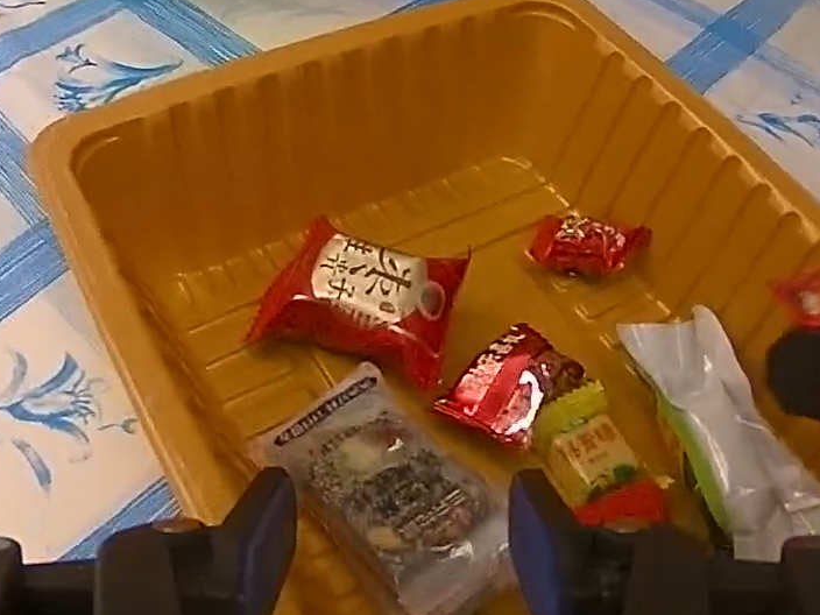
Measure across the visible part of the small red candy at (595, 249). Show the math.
Actual size ≈ 4.0 cm
Edge pixels: (533, 237), (637, 258)
Size in pixels = √((637 − 533)² + (258 − 237)²) = 106 px
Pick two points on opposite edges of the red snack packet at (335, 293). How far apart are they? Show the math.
Actual size ≈ 5.9 cm
Edge pixels: (274, 276), (447, 324)
Size in pixels = √((447 − 274)² + (324 − 276)²) = 180 px
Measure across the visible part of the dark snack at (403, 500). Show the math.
Actual size ≈ 3.8 cm
Edge pixels: (343, 543), (457, 462)
Size in pixels = √((457 − 343)² + (543 − 462)²) = 140 px
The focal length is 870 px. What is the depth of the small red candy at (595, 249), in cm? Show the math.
Depth = focal length × actual size / size in pixels = 870 × 4.0 / 106 = 32.8 cm
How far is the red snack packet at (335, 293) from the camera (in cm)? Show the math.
Depth = focal length × actual size / size in pixels = 870 × 5.9 / 180 = 28.5 cm
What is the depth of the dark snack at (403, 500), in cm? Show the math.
Depth = focal length × actual size / size in pixels = 870 × 3.8 / 140 = 23.6 cm
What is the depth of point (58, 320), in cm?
29.6
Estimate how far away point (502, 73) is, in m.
0.339
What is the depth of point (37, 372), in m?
0.282
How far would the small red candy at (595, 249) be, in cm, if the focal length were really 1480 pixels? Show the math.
Depth = focal length × actual size / size in pixels = 1480 × 4.0 / 106 = 55.8 cm
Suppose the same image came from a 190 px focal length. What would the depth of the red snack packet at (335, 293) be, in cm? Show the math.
Depth = focal length × actual size / size in pixels = 190 × 5.9 / 180 = 6.2 cm
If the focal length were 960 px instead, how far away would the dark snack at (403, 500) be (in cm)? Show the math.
Depth = focal length × actual size / size in pixels = 960 × 3.8 / 140 = 26.1 cm
